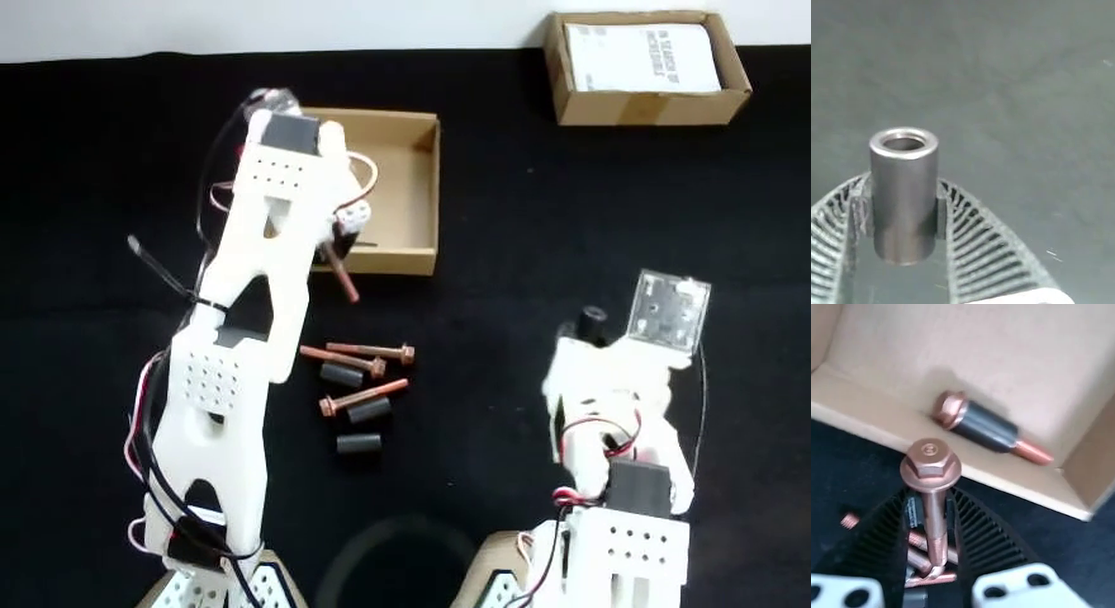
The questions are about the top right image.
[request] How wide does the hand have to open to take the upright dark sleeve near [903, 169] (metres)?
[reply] 0.018 metres
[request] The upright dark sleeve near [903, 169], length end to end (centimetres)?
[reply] I'd put the upright dark sleeve near [903, 169] at 4.1 centimetres.
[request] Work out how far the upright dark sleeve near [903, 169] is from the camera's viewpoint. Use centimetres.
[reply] Depth: 11.0 centimetres.
